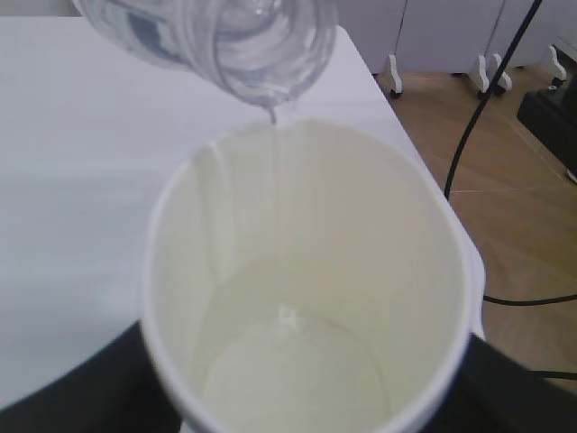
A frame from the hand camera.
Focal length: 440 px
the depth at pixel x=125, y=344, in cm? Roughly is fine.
Somewhere near 9 cm.
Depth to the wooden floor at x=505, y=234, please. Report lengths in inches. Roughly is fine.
I'd say 48 in.
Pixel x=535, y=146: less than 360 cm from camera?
yes
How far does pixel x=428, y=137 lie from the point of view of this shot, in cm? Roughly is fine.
Maybe 152 cm.
